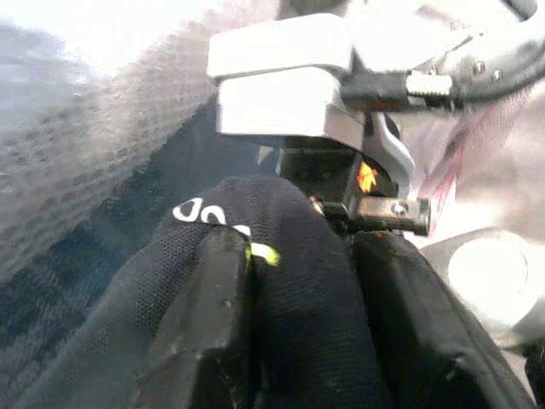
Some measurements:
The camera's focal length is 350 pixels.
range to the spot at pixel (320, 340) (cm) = 6.9
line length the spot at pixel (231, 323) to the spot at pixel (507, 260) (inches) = 10.3
